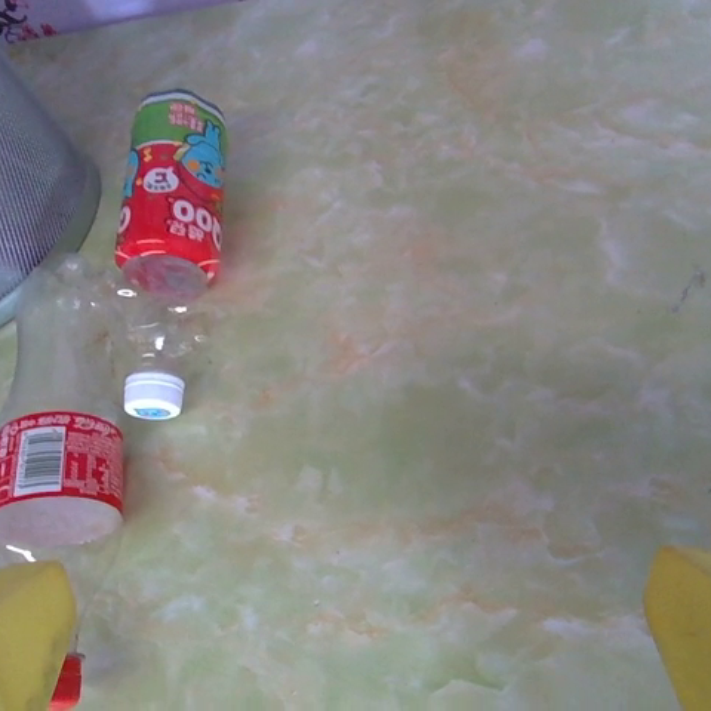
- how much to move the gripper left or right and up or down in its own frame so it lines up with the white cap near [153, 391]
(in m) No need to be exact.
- The gripper should go 0.10 m left and 0.07 m down.
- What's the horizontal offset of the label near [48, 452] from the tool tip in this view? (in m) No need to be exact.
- Just about 0.14 m left.
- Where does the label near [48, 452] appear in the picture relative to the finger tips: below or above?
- The label near [48, 452] appears above the finger tips in the picture.
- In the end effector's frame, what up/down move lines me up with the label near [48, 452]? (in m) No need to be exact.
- For the arm to point straight at the label near [48, 452], its up/down shift in the end effector's frame is 0.08 m down.
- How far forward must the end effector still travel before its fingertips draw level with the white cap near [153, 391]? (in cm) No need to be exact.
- Around 20 cm to go.
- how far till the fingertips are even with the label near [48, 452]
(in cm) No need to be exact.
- Estimated 16 cm.
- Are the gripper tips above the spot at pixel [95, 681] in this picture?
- Yes.
